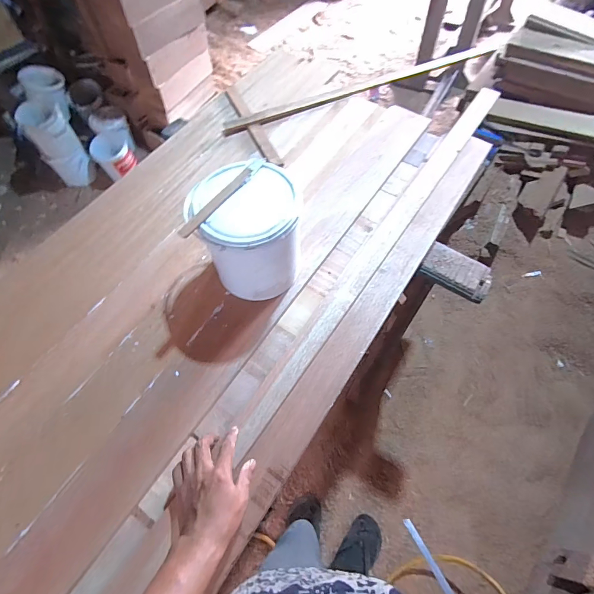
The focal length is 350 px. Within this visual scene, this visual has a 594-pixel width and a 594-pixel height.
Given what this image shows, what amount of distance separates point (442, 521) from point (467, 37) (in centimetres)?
243.8

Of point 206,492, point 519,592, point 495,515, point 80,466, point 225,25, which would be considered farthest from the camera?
point 225,25

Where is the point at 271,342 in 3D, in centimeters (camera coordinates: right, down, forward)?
(-4.9, 8.8, 68.5)

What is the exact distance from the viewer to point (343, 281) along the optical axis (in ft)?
2.398

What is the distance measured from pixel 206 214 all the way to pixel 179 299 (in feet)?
0.751

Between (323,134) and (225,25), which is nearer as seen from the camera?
(323,134)

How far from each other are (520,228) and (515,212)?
0.075 m

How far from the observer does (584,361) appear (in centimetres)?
138.5

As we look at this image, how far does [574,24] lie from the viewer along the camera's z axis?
1.600m

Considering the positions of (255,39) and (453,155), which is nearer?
(453,155)

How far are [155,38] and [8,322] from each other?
1.329 meters

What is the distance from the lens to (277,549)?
666 mm

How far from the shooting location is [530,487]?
121.9cm

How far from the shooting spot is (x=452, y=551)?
112.8 centimetres

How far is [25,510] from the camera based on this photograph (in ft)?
1.819

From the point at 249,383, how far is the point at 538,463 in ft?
3.966

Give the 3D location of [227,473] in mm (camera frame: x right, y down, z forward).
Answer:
(-100, 254, 510)

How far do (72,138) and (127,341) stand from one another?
139.2cm

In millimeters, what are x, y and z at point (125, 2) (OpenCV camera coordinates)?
(-618, -1060, 1274)

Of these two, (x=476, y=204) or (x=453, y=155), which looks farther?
(x=476, y=204)

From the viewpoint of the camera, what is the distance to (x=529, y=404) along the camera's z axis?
134.6 centimetres

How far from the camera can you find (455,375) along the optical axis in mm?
1429

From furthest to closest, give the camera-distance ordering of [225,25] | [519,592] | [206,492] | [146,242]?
[225,25] → [519,592] → [146,242] → [206,492]
